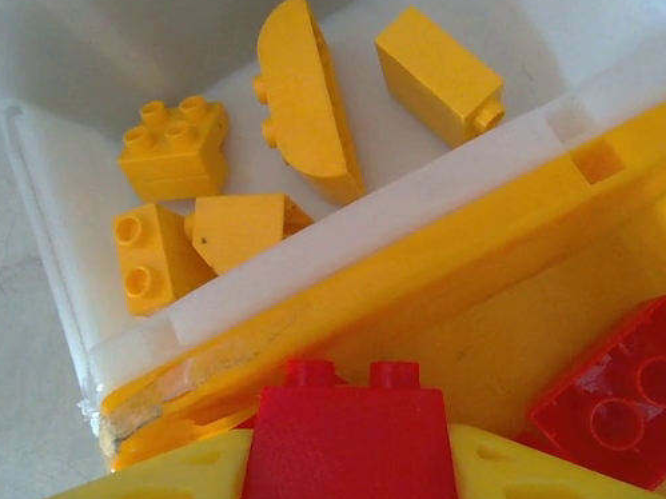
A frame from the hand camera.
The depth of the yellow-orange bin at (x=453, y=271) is 97 mm.
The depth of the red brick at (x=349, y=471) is 76 mm.
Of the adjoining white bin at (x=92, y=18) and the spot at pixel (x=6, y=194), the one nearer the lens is the adjoining white bin at (x=92, y=18).
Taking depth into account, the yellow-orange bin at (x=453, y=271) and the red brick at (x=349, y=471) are 40 mm apart.
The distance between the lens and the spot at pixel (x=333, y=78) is 170 mm.
